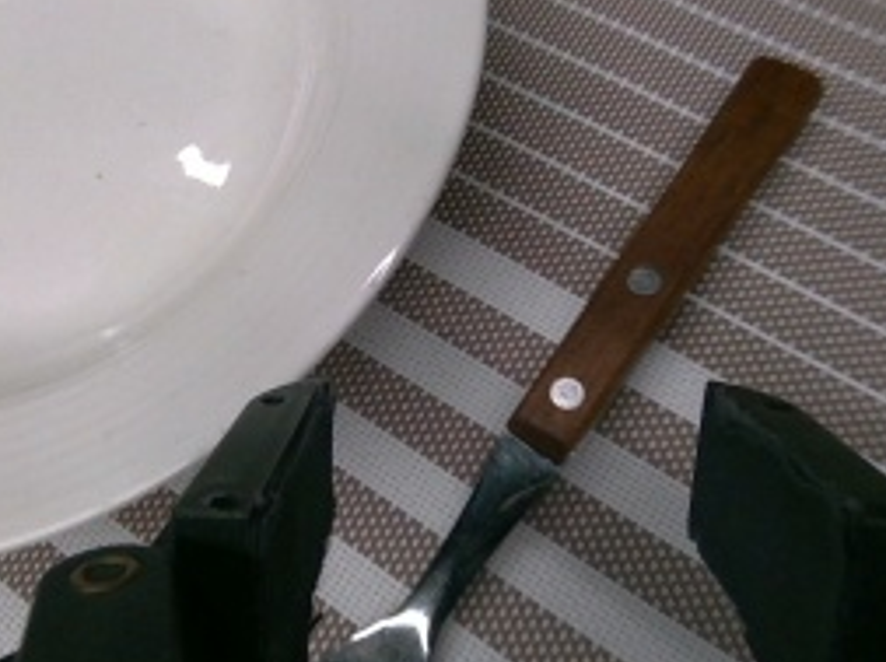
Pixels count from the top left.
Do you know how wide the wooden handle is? 0.015 m
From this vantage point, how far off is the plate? 0.177 m
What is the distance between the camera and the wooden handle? 0.158 m
